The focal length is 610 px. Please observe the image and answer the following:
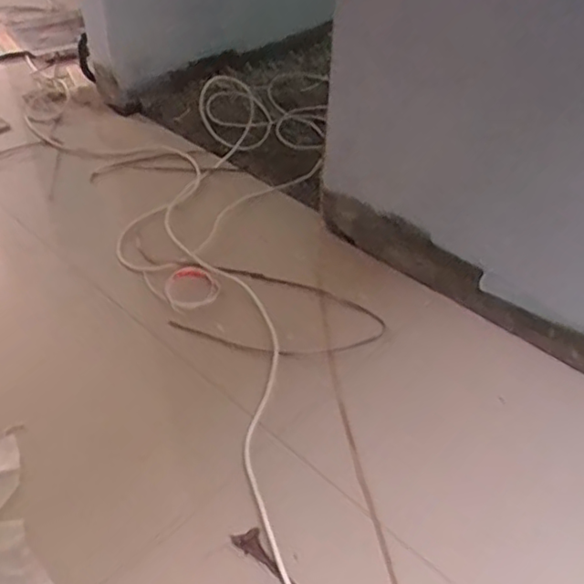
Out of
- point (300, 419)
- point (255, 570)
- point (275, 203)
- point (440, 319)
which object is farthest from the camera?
point (275, 203)

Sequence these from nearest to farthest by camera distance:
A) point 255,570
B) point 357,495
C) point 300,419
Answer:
point 255,570 < point 357,495 < point 300,419

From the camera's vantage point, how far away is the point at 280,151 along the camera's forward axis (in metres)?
2.09

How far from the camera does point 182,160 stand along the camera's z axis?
1.83m

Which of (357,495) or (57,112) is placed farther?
(57,112)

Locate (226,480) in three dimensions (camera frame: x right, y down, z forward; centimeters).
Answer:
(-11.6, 33.6, 109.4)

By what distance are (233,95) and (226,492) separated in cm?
145.8

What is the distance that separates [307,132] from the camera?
80.17 inches

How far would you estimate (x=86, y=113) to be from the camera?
7.241ft

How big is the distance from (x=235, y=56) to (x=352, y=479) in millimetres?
1888

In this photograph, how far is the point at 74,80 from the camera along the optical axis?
7.349ft

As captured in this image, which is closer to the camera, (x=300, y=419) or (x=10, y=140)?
(x=300, y=419)

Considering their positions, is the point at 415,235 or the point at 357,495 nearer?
the point at 357,495

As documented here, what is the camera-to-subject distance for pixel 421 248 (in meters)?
1.41

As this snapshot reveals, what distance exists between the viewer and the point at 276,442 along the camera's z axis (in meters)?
1.13

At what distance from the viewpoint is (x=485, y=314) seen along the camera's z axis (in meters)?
1.31

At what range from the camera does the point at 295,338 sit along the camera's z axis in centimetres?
135.9

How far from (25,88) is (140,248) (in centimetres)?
117.9

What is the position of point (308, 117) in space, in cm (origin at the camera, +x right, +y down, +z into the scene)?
(5.7, -59.0, 206.8)

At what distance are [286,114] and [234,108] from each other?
0.636 feet

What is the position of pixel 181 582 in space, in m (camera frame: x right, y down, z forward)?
(-0.172, 0.451, 0.951)

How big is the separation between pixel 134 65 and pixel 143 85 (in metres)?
0.07

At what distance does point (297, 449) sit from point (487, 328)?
496mm
